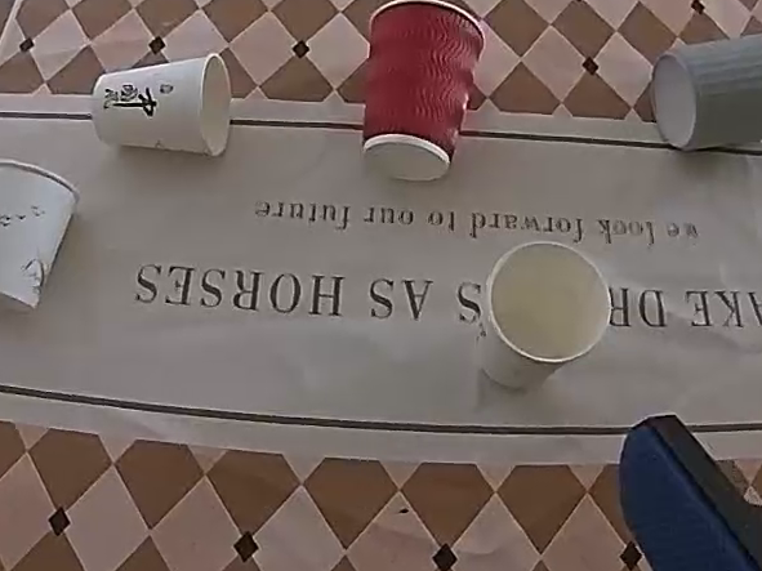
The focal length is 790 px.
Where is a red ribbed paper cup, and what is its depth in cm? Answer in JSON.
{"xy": [419, 85], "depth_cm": 53.5}
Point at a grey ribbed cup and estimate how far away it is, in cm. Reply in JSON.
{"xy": [726, 92], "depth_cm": 51.6}
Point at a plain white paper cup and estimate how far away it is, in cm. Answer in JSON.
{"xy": [542, 315], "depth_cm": 44.1}
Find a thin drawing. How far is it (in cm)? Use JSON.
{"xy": [27, 213], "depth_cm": 51.1}
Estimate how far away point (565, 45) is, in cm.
63.4
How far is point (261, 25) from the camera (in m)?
0.662
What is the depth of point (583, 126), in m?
0.592
